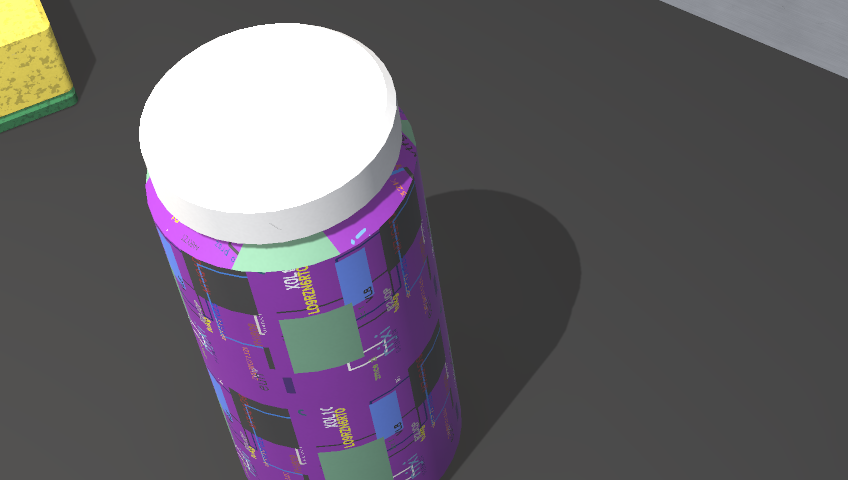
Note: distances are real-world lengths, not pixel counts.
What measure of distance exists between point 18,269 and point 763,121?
0.253 m

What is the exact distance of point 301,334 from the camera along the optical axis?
1.376 ft

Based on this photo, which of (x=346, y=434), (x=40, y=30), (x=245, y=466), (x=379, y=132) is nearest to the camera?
(x=379, y=132)

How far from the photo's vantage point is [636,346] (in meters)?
0.525

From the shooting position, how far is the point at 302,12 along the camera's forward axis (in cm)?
63.7

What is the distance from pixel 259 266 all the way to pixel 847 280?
0.214 m

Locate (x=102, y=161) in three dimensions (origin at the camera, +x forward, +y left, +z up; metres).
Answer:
(0.600, 0.112, 0.027)

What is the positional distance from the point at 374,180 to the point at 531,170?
0.599ft

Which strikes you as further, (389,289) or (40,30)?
(40,30)

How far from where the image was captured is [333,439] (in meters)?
0.455

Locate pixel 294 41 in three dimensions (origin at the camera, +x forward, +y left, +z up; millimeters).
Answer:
(420, 32, 48)

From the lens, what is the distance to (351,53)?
0.415m

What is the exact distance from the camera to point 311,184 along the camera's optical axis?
1.277 feet

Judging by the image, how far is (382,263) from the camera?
41.4 centimetres

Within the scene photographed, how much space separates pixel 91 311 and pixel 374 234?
18.2 centimetres

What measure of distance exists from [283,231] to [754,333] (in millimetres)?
188

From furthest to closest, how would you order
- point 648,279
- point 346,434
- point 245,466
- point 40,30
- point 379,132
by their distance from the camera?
1. point 40,30
2. point 648,279
3. point 245,466
4. point 346,434
5. point 379,132

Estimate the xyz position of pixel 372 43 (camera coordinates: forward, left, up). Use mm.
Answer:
(623, 19, 71)

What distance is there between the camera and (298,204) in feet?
1.273

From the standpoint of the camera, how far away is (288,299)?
1.340 ft

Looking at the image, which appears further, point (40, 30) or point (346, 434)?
point (40, 30)

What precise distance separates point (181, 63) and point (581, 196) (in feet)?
0.609
